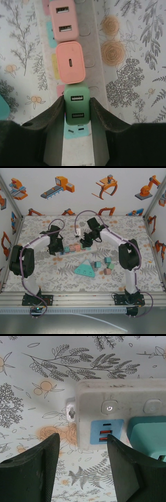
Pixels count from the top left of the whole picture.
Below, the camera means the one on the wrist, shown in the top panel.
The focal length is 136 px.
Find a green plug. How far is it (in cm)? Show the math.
Position in the image: (77, 110)
Edge pixels: (76, 83), (79, 125)
Size in pixels = √((79 − 76)² + (125 − 83)²) = 42 px
Actual size ≈ 4.2 cm
Depth = focal length × actual size ÷ size in pixels = 136 × 4.2 ÷ 42 = 13.6 cm
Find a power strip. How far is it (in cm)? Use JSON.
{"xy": [93, 52], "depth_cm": 18.6}
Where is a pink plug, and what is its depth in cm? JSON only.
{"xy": [64, 20], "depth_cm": 13.6}
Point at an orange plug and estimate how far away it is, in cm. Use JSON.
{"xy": [70, 62], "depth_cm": 14.1}
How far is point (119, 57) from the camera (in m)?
0.219
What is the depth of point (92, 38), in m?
0.184
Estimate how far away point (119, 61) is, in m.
0.220
